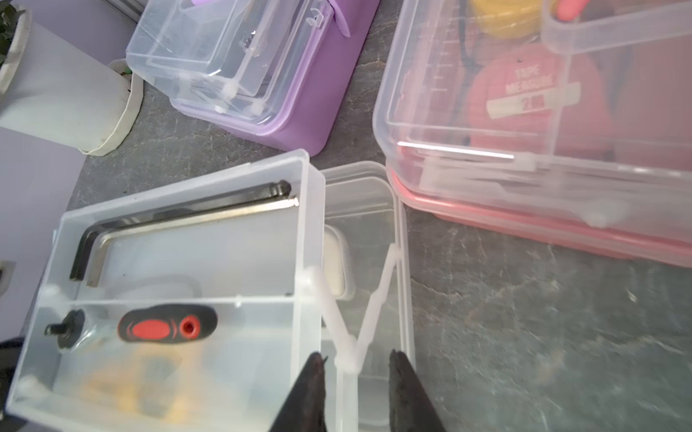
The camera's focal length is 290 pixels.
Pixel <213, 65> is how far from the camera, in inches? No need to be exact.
8 in.
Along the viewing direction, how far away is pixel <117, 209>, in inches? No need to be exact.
8 in.
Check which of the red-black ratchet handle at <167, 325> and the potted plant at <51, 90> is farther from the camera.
The potted plant.
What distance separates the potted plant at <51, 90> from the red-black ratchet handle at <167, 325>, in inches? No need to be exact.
18 in.
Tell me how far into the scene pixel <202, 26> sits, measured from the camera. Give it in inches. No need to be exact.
8 in.
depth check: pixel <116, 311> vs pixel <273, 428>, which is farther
Pixel <116, 311>.
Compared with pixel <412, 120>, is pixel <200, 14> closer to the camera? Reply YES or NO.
NO.
